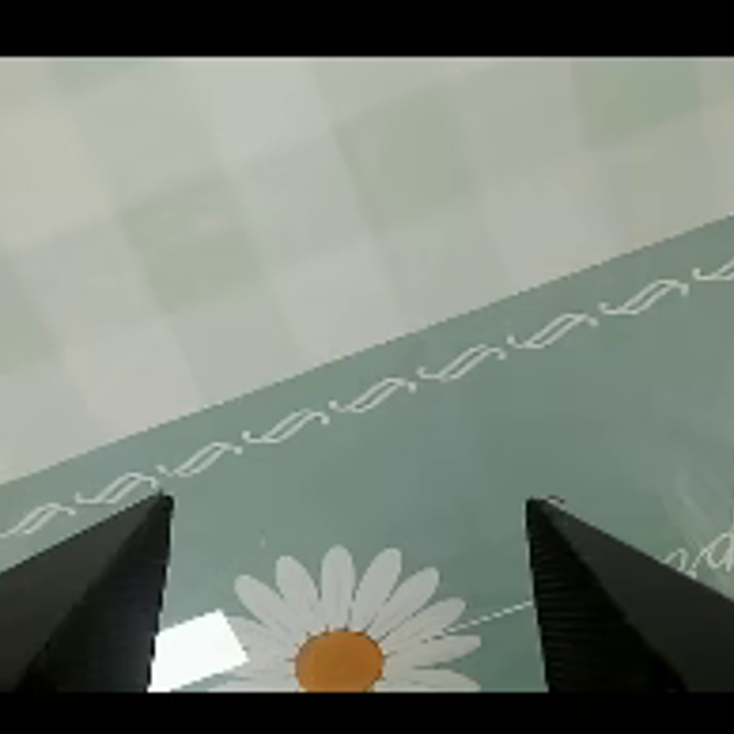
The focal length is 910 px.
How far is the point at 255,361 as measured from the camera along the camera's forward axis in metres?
0.331

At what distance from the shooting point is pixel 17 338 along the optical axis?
1.051ft

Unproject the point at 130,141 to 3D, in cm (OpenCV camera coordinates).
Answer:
(-7.7, -7.4, 29.8)

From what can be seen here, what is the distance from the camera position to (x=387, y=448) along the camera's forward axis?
0.348m

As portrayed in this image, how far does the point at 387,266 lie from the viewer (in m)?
0.320

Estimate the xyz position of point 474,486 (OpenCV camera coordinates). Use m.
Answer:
(0.042, 0.047, 0.358)

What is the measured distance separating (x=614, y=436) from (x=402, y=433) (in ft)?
0.272

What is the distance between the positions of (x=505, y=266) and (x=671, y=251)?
60mm

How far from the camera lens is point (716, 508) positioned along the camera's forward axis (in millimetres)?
369

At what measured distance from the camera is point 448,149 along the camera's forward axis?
1.005ft

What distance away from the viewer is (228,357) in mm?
329

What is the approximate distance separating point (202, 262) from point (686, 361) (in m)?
0.183

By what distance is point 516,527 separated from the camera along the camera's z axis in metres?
0.366

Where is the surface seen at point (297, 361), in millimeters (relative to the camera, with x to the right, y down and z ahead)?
(-26, -2, 332)

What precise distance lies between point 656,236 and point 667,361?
49 millimetres

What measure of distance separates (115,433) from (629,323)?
195 mm

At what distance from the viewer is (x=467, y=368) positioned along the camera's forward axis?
1.110ft
